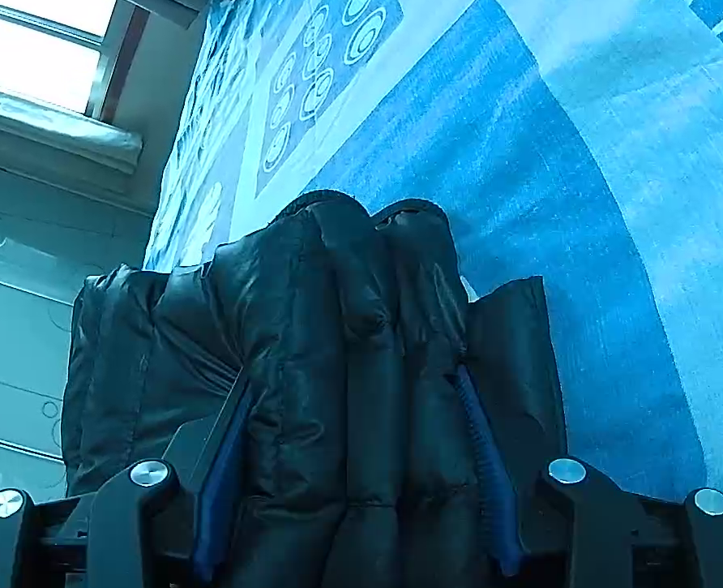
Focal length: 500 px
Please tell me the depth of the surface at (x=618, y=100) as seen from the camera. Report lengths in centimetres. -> 9.8
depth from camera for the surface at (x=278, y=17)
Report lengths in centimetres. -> 43.0
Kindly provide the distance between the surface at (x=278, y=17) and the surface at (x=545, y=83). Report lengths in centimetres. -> 40.1
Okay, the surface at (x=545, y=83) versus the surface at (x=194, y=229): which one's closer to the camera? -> surface at (x=545, y=83)
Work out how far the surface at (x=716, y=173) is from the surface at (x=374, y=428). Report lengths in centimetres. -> 8.7
